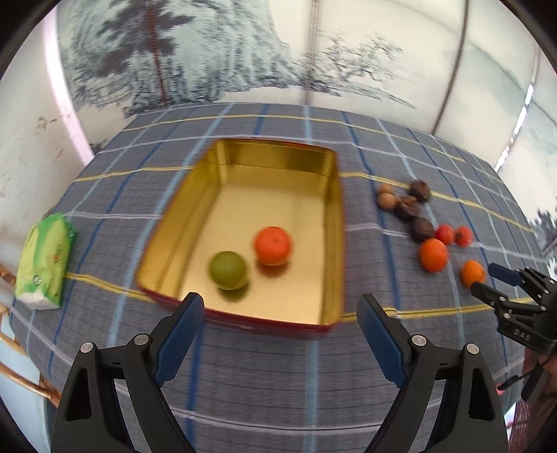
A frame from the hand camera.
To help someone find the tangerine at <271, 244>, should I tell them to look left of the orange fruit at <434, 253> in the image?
yes
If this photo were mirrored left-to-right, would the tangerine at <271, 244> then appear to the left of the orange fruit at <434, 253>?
no
